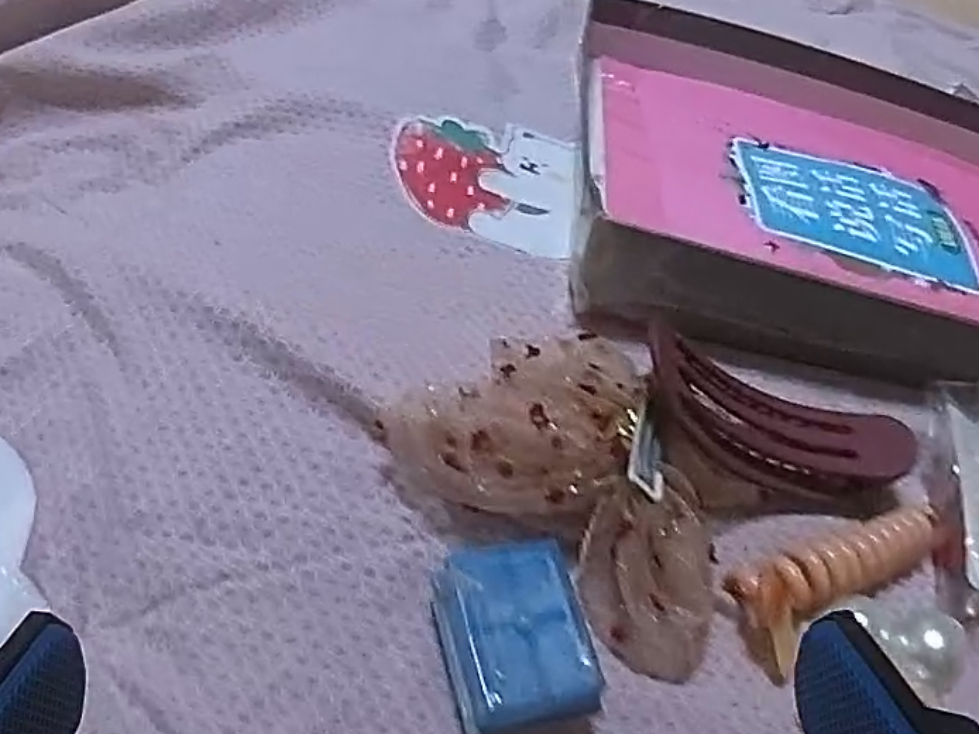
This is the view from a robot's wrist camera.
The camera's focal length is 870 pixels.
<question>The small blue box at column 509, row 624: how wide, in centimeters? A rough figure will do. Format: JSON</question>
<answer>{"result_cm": 3}</answer>
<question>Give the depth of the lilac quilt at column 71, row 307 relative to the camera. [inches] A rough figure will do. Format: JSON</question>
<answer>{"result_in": 10}</answer>
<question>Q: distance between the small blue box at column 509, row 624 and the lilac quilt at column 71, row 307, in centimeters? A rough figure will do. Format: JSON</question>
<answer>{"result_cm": 17}</answer>
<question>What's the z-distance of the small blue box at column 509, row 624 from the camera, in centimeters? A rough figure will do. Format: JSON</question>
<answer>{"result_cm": 19}</answer>
